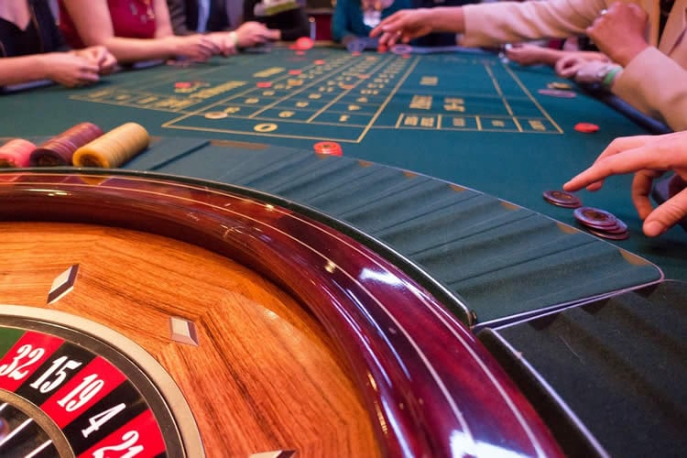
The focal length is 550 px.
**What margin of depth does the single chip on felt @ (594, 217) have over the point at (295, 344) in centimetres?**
13.2 cm

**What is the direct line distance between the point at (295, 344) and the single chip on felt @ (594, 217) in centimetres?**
29.8 cm

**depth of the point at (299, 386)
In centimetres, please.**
33.5 cm

